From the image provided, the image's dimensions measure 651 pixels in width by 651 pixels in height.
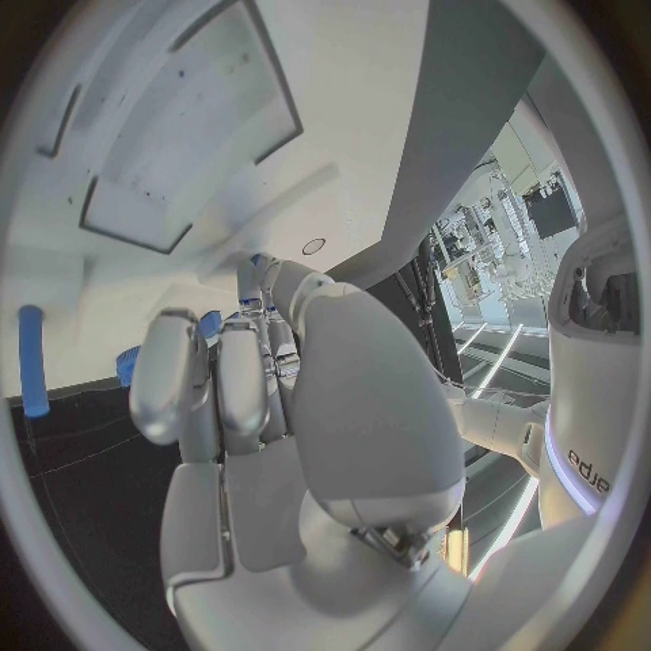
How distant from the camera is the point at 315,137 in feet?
0.22

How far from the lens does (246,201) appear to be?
3.13 inches

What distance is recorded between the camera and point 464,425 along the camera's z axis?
340 mm

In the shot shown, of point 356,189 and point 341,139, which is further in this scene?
point 356,189

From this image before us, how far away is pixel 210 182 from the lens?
4.8 centimetres

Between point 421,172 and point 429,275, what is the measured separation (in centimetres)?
56.1

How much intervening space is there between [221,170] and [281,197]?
47mm

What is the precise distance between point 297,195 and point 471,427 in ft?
1.70

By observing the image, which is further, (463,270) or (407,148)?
(463,270)

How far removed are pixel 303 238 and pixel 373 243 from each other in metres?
0.14

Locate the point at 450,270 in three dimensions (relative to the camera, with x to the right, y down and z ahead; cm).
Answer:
(231.5, -76.2, 266.5)

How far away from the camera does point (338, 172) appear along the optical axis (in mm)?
93

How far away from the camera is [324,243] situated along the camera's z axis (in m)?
0.17

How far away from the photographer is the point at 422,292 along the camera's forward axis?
0.64 metres

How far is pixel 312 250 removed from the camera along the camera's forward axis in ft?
0.54

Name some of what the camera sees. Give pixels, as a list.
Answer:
- blue peg (33,358)

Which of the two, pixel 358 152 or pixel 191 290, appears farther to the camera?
pixel 191 290

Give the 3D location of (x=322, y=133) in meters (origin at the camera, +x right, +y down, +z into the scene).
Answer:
(0.002, -0.069, 0.065)
